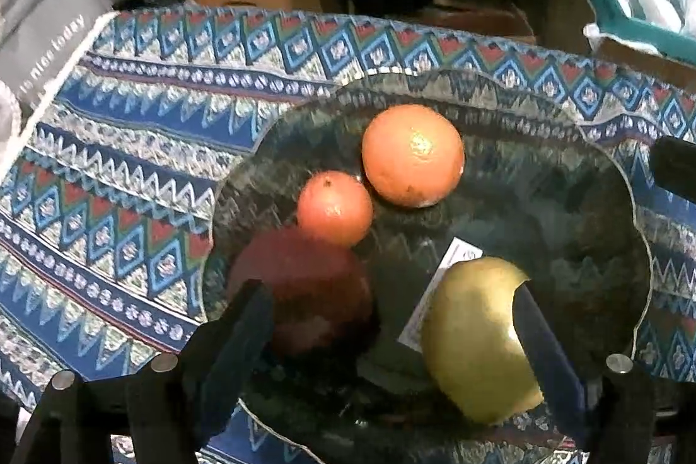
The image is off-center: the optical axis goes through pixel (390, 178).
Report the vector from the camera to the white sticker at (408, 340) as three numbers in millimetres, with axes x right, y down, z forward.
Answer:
[11, 92, 210]
